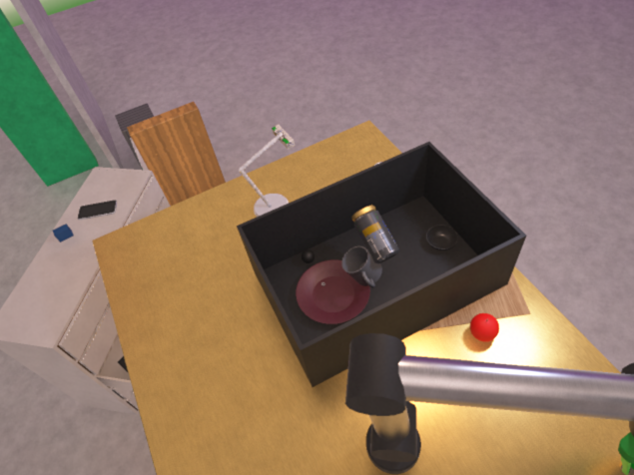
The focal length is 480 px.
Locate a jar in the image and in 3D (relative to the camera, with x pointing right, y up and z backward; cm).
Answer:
(374, 235), at (15.2, 0.6, -124.8)

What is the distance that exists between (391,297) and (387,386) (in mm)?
615

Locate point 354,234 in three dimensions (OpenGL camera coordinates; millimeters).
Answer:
(117, 11, -1467)

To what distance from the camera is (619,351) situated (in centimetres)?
196.2

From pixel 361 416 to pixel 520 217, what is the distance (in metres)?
1.69

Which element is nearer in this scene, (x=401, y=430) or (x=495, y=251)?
(x=401, y=430)

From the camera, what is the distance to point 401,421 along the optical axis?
873 mm

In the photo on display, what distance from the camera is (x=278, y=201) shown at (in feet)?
5.15

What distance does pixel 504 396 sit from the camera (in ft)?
2.41

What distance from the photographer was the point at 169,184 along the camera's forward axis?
8.148 ft

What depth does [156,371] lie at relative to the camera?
126.5 centimetres

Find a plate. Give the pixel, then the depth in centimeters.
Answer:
[332, 295], 133.7 centimeters

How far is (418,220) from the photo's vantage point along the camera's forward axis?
58.02 inches

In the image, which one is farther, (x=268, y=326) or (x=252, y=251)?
(x=268, y=326)

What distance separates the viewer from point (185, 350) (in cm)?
129.4

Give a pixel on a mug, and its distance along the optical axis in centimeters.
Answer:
[356,261], 134.4 centimeters

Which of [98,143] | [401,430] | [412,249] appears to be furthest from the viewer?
[98,143]

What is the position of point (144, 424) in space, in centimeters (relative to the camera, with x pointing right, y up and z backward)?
(-42.8, -46.4, -118.2)

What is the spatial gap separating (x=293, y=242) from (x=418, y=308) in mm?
430

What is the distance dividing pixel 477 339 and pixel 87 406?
1.71m
